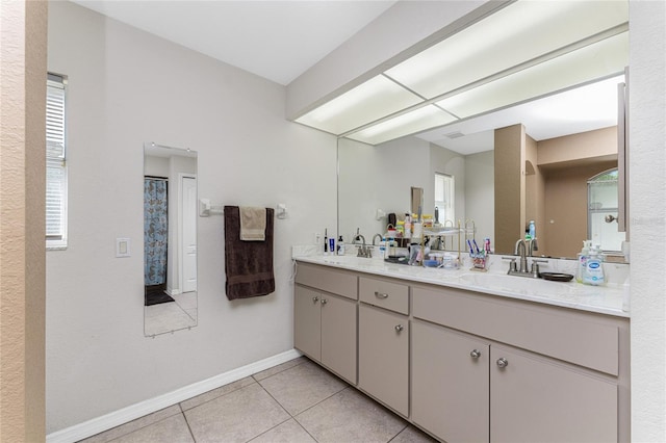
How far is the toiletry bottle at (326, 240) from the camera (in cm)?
267.0
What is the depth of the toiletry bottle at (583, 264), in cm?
136.0
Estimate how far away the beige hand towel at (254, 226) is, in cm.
208.0
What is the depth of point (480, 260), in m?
1.72
